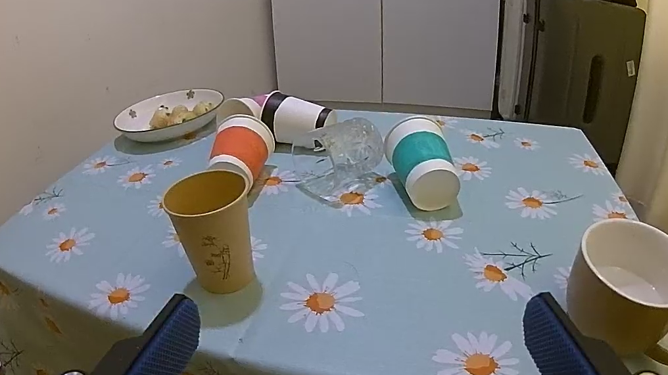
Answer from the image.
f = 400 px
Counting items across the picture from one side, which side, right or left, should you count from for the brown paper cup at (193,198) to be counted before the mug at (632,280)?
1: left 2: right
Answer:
1
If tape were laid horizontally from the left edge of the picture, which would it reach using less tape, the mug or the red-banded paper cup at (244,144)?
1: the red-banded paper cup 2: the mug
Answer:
1
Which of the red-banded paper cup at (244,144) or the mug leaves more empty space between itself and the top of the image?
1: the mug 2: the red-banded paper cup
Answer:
1
